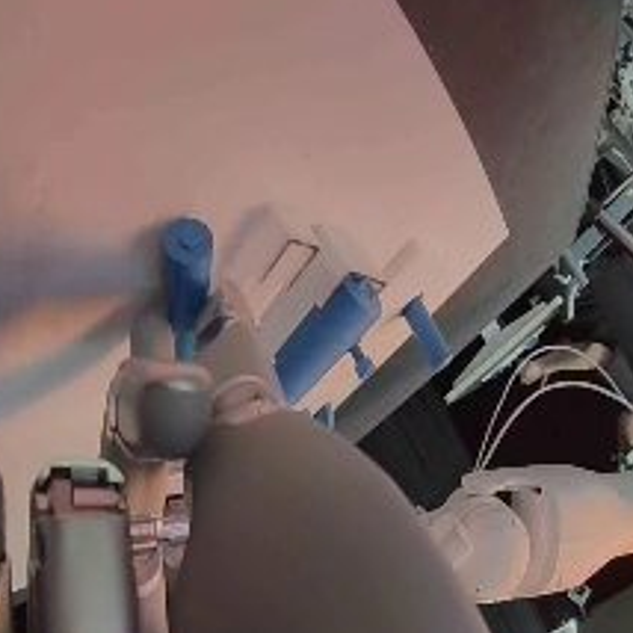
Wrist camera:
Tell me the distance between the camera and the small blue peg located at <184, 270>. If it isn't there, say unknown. 111 mm
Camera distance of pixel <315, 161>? 136 mm
